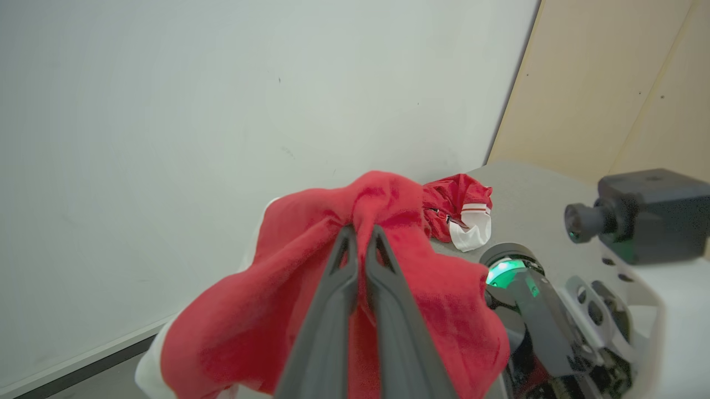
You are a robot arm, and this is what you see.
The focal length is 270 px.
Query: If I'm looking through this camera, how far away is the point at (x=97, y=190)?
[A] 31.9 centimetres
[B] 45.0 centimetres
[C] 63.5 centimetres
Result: B
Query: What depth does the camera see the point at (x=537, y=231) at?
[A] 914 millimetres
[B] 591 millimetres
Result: B
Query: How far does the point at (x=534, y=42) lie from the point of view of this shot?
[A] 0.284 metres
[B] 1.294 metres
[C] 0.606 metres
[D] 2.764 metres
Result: B
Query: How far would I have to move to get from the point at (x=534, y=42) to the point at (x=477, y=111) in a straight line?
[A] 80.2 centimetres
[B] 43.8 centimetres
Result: B
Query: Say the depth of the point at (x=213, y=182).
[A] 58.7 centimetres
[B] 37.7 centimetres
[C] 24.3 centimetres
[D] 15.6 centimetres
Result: A
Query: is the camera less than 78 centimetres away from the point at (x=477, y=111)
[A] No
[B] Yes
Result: A
